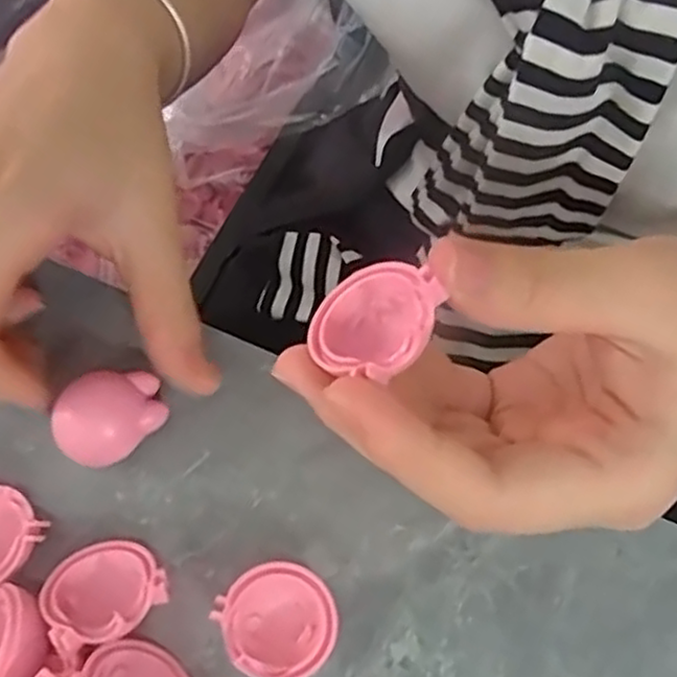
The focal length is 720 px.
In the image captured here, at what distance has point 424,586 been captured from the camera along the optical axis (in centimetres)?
20.3

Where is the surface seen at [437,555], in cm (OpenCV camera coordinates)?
(2.8, 6.2, 20.6)

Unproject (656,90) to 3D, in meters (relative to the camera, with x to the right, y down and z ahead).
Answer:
(0.102, -0.079, 0.233)

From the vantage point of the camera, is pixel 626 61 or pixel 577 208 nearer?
pixel 626 61

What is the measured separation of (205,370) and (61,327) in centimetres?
5.6

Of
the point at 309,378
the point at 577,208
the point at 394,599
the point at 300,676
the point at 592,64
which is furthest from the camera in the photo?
the point at 577,208

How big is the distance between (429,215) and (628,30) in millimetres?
121

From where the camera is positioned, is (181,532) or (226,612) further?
(181,532)

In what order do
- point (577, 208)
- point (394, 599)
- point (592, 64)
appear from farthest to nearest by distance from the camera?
point (577, 208)
point (592, 64)
point (394, 599)

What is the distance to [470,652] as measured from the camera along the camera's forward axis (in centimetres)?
19.4

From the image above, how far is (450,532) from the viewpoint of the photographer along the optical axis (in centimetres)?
20.9

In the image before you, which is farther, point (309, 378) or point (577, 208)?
point (577, 208)

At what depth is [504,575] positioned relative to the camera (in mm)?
203

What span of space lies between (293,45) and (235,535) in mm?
590

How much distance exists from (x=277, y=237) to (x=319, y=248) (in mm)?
30

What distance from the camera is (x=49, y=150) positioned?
200 millimetres

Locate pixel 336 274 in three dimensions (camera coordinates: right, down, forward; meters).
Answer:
(-0.001, -0.037, 0.414)

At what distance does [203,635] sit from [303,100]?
1.777 ft

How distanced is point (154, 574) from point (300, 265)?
251 mm

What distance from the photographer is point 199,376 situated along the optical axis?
0.721 feet

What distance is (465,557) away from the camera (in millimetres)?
206

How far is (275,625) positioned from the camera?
19.4cm

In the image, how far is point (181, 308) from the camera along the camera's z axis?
0.222m
